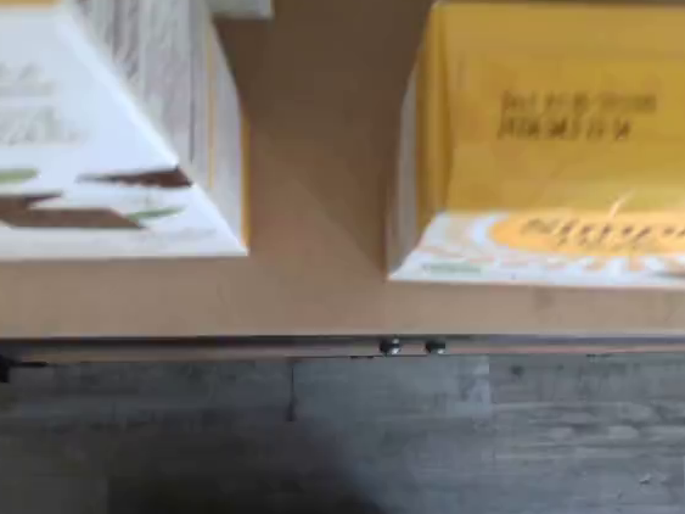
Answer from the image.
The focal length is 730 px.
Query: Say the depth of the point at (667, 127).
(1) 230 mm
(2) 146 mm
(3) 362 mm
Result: 2
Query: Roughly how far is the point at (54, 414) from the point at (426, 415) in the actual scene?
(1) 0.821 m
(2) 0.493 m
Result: 2
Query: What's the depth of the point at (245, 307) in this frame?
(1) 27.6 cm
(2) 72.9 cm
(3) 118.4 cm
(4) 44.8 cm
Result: 1
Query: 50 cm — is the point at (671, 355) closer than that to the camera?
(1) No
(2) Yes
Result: 1
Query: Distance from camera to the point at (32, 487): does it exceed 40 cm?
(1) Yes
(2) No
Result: 1
